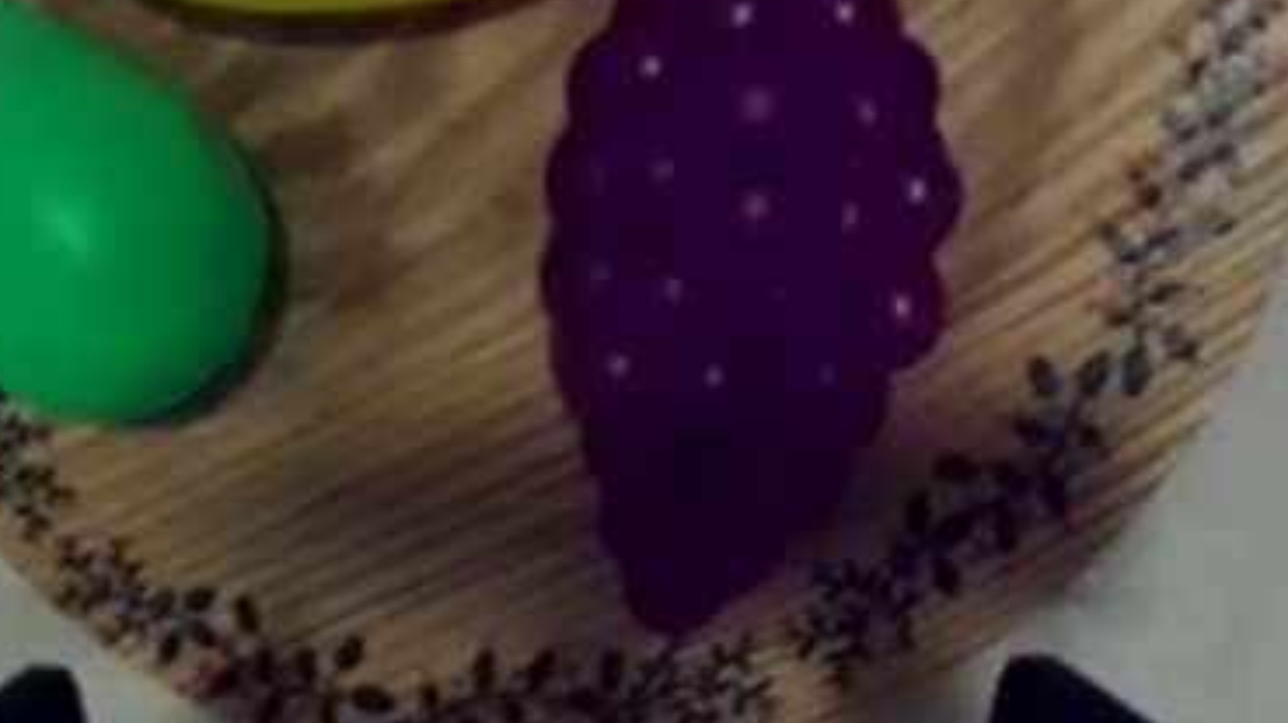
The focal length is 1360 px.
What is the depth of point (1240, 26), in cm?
22.0
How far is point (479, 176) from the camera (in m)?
0.27
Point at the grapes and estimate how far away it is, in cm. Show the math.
Position in the image: (748, 249)
Endpoints: (548, 202), (933, 264)
Size in the image = √((933 - 548)² + (264 - 202)²) = 390 px
Physical size ≈ 6.4 cm
Distance from the camera = focal length × physical size / size in the image = 1360 × 6.4 / 390 = 22.3 cm
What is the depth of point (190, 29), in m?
0.27
